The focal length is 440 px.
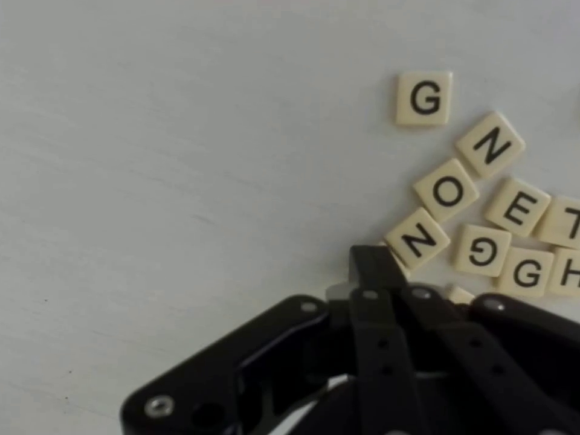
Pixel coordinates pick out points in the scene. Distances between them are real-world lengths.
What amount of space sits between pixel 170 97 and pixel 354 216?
8.2cm

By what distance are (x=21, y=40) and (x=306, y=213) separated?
0.120 meters

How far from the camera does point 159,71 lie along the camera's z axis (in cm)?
16.1

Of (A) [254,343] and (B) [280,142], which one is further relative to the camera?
(B) [280,142]

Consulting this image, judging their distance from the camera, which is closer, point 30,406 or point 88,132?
point 88,132

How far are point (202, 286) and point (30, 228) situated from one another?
0.071m

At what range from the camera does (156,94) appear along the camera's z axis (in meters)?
0.163

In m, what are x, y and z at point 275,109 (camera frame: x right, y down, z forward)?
(-0.005, -0.040, 0.163)

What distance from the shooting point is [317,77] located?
0.161 metres

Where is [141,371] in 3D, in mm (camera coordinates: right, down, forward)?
(-64, 66, 190)

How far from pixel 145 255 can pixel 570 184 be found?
0.549 feet

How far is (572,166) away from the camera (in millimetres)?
167

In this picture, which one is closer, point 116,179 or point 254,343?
point 254,343

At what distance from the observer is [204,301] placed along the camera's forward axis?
18.2cm

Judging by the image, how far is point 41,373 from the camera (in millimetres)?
190

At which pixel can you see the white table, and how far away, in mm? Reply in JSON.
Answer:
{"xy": [145, 182], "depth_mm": 170}

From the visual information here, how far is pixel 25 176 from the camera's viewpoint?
170 mm

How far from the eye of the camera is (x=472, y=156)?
6.48 inches
